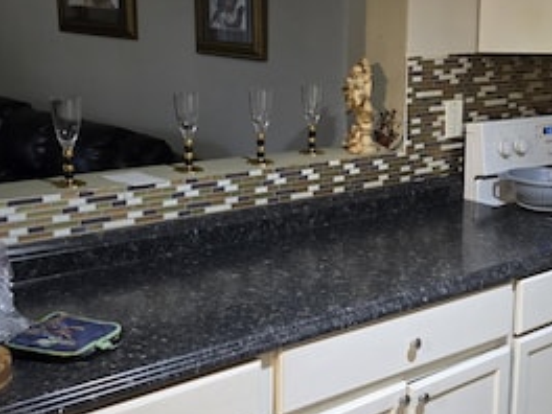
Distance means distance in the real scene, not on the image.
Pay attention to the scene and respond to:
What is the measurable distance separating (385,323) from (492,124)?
1.13 metres

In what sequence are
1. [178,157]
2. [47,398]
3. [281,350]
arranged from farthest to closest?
[178,157]
[281,350]
[47,398]

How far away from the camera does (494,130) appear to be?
9.58 ft

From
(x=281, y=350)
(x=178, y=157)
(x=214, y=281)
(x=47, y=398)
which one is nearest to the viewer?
(x=47, y=398)

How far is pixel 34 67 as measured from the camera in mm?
5099

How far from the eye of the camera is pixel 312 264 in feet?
7.49

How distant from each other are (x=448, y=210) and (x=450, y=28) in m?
0.56

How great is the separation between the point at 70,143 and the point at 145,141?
164cm

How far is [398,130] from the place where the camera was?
2816mm

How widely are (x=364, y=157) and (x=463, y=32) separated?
532mm

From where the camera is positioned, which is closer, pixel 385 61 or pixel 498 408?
pixel 498 408

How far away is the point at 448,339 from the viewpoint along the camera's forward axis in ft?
7.03

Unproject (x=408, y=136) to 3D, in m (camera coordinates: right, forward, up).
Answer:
(0.40, 2.82, 0.21)

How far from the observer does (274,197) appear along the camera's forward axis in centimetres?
256

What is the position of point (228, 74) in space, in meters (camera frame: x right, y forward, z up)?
(-0.17, 3.68, 0.51)

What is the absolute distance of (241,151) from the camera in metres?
3.69

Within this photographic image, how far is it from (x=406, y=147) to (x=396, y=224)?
0.29m

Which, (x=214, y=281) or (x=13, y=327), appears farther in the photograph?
(x=214, y=281)

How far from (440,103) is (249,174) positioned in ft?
2.37

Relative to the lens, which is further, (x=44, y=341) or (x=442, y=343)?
(x=442, y=343)

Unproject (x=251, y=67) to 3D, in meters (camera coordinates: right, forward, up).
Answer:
(-0.08, 3.54, 0.52)

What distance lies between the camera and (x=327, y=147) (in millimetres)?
3026

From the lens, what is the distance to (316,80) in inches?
127
